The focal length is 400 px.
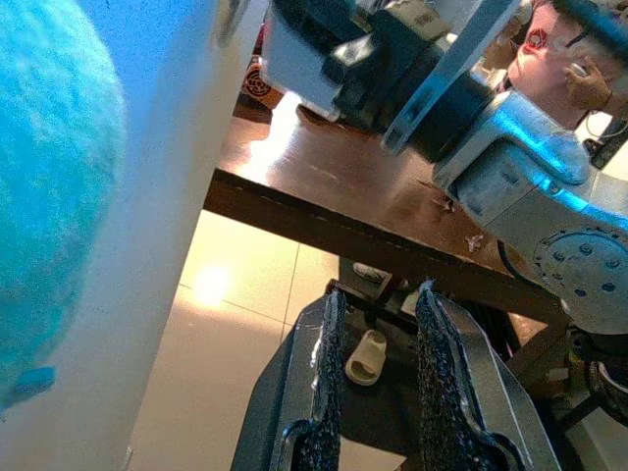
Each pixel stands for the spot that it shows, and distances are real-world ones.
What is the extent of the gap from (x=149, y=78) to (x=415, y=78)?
0.114 metres

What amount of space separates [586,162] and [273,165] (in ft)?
1.419

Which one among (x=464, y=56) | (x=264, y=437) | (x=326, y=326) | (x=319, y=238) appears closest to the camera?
(x=264, y=437)

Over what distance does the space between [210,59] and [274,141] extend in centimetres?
42.3

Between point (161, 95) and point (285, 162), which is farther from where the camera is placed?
point (285, 162)

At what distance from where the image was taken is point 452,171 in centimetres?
18.2

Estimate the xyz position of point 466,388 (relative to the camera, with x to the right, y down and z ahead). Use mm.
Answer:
(27, 28, 72)

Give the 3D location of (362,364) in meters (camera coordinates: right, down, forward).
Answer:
(0.108, 0.330, 1.022)

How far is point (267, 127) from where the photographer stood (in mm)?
651

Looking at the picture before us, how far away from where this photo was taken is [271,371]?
0.080 metres

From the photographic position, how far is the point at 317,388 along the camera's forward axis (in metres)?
0.074

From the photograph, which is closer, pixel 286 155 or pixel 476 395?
pixel 476 395

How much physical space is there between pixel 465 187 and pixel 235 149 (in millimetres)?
412

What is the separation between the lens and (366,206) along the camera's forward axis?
58.8 cm

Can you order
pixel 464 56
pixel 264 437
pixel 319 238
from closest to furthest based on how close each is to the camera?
pixel 264 437, pixel 464 56, pixel 319 238

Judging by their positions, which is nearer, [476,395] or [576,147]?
[476,395]

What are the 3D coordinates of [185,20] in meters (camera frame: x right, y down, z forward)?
(-0.062, -0.100, 0.183)

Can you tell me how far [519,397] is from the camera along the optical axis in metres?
0.072

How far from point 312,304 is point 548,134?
0.128 m

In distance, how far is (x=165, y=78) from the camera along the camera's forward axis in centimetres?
18.6

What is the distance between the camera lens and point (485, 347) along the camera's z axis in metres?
0.081

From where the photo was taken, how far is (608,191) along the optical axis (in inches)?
6.50

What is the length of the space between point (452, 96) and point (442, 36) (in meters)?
0.024
